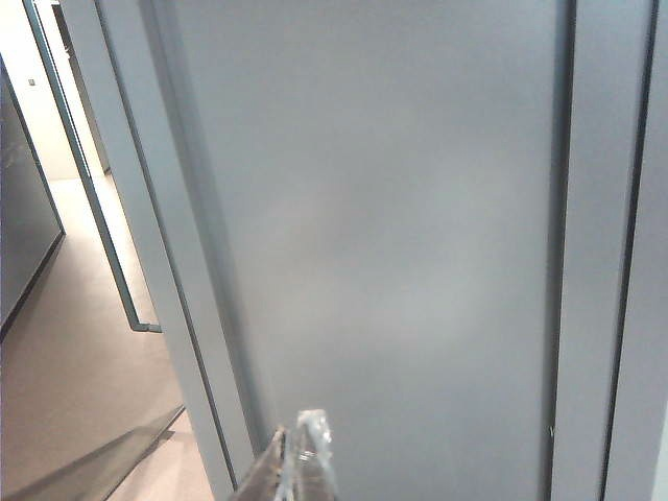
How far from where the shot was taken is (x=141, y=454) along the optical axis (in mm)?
1546

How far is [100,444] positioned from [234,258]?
1.634m

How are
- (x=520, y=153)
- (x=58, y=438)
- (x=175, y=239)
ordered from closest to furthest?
(x=520, y=153) < (x=175, y=239) < (x=58, y=438)

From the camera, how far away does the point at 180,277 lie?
316 mm

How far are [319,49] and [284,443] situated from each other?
0.199 meters

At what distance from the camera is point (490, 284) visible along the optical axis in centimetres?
25.4

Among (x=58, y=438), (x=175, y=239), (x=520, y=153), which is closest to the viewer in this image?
(x=520, y=153)

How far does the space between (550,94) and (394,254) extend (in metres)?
0.110

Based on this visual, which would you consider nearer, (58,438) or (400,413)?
(400,413)

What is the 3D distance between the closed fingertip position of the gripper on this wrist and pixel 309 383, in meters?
0.239

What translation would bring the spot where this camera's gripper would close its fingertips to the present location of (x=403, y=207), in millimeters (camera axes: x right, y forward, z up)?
(43, 157, 59)

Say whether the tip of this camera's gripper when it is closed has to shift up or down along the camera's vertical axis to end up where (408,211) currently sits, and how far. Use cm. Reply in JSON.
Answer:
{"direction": "up", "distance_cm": 5.7}

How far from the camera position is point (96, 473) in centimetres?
150.0

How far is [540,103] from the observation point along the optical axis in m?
0.211

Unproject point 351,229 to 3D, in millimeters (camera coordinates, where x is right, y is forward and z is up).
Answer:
(6, 269, 11)

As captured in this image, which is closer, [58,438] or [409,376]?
[409,376]

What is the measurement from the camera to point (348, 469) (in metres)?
0.348

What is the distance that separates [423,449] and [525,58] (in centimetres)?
24.4

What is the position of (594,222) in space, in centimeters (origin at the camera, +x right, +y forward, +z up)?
(11.6, 21.8, 1.2)

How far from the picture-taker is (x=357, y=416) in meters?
0.325

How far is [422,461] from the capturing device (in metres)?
0.322

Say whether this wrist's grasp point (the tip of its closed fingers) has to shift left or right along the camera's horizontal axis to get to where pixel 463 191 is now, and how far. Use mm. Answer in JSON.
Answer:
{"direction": "right", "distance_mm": 71}

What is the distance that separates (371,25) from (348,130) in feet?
0.165

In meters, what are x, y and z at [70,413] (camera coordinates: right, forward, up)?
(-1.000, 1.768, -0.612)

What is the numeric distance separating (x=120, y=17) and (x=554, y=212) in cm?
24.5

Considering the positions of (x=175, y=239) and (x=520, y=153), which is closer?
(x=520, y=153)

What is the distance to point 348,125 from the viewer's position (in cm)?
24.5
